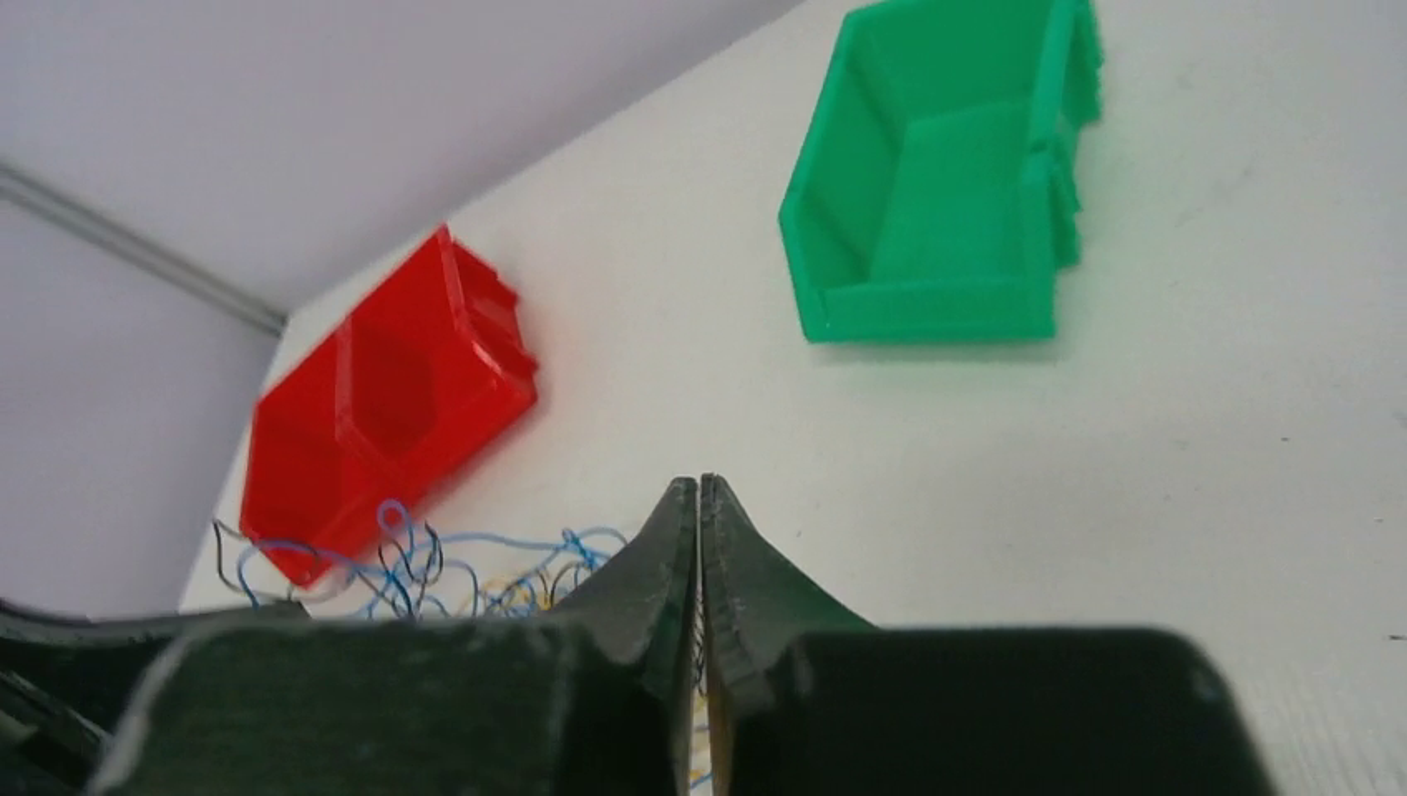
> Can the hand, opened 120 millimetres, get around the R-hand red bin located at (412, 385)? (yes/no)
No
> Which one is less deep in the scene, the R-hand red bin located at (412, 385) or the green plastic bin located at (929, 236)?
The green plastic bin
